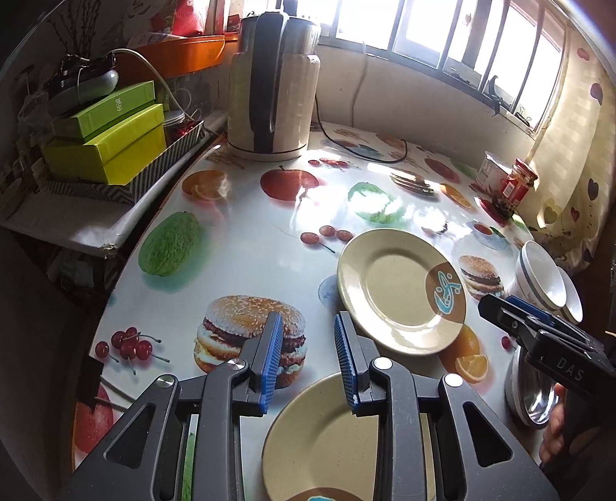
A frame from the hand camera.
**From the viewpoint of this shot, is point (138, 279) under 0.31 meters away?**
Yes.

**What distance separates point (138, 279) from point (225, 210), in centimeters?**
13.0 centimeters.

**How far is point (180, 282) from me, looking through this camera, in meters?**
0.205 meters.

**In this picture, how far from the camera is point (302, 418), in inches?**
5.3 inches.

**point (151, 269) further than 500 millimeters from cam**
No.

